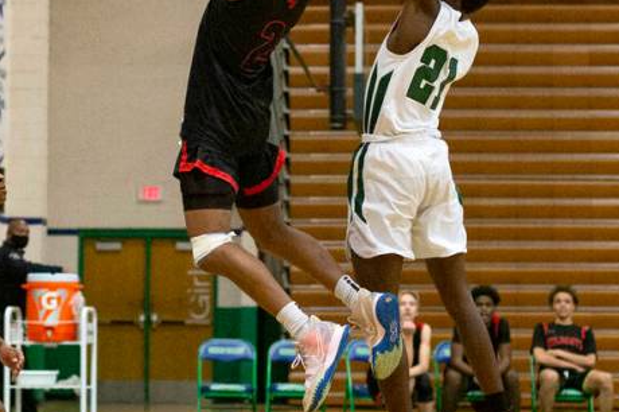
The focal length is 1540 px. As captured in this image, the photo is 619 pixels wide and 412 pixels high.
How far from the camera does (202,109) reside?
18.8ft

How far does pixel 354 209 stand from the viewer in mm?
6196

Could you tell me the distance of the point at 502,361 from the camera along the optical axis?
12368 millimetres

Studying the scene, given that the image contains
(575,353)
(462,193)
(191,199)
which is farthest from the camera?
(462,193)

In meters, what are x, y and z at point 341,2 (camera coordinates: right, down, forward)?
(0.33, -2.11, 15.82)

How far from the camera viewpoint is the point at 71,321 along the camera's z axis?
42.3ft

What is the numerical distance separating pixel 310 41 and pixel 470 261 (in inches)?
138

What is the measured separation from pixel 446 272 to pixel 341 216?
1187 centimetres

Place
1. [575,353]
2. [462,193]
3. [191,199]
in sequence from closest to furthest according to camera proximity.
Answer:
[191,199], [575,353], [462,193]

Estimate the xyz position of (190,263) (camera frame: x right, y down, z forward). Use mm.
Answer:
(-1500, 718, 19432)

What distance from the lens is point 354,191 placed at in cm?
620

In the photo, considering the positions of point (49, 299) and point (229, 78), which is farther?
point (49, 299)

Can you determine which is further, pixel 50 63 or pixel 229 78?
pixel 50 63

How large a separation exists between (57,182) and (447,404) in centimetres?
895

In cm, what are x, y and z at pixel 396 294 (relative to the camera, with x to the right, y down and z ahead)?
(34, 34, 603)

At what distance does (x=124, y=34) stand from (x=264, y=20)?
14.5 meters

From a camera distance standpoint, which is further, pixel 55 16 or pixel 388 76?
pixel 55 16

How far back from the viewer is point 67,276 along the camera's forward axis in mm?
13161

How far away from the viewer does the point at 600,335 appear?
17.2m

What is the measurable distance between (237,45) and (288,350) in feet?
25.0

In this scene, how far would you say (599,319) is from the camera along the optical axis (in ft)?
56.8

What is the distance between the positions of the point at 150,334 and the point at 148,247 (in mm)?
1114

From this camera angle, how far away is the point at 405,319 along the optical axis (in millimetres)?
12003
